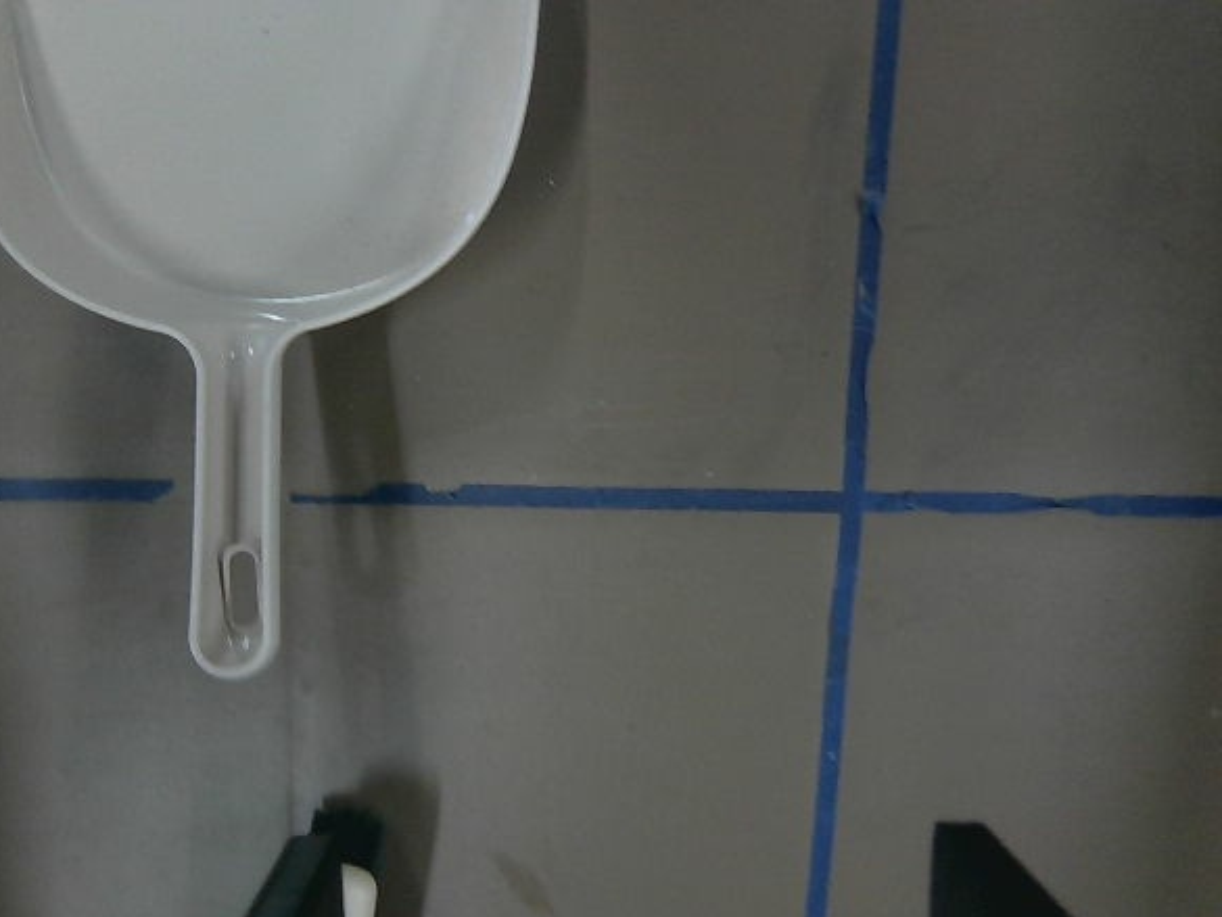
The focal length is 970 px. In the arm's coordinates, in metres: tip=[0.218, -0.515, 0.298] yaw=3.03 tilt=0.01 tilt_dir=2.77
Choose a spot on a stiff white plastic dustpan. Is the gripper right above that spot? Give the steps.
Stiff white plastic dustpan: at (230, 176)
Spot straight below the gripper: (575, 549)
Gap right in the picture ≈ -0.149 m
Gap up in the picture ≈ 0.173 m
Picture right, in the arm's axes = (cos(yaw), sin(yaw)) = (cos(3.03), sin(3.03)) = (-0.994, 0.111)
Picture up, in the arm's axes = (-sin(yaw), cos(yaw)) = (-0.111, -0.994)
Move = gap right × picture right + gap up × picture up = -0.149 × (-0.994, 0.111) + 0.173 × (-0.111, -0.994) = (0.129, -0.189) m
Goal = tip + move = (0.218, -0.515) + (0.129, -0.189) = (0.347, -0.704) m
Distance to move = √(0.129² + (-0.189)²) = 0.229 m
Lined up (within 0.02 m)? 0.229 ≥ 0.02, so no
